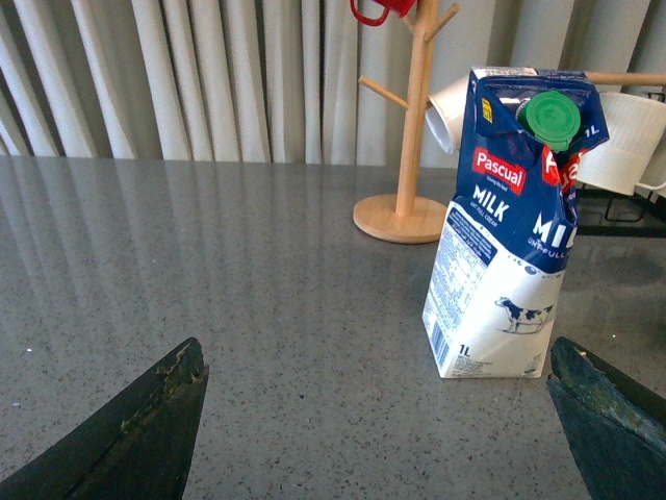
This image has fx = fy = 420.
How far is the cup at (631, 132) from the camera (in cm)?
42.4
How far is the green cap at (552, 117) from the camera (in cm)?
22.1
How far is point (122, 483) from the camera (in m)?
0.067
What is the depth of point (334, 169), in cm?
71.4
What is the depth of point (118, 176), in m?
0.645
